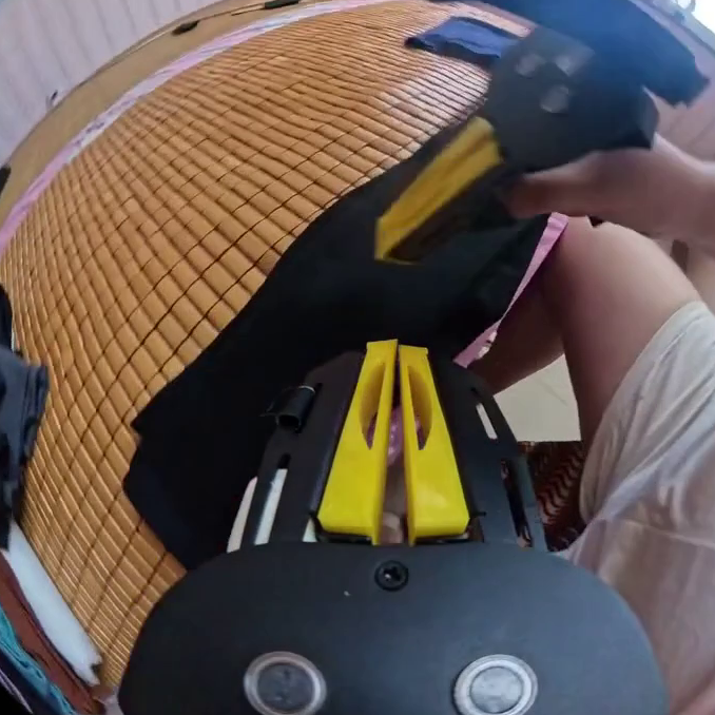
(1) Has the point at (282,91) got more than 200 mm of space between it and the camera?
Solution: Yes.
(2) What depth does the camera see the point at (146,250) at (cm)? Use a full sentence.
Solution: In this image, the depth of the point at (146,250) is roughly 34.8 cm.
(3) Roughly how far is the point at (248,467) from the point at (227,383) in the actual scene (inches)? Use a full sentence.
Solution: From the point at (248,467) to the point at (227,383) it is 3.2 in.
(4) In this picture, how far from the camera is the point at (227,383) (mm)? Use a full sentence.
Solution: The distance between the lens and the point at (227,383) is 274 mm.
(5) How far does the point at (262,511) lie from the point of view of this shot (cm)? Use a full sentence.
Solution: The point at (262,511) has a depth from the camera of 6.7 cm.
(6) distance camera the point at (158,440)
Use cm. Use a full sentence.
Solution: Measured from the camera, the point at (158,440) is 26.6 cm away.
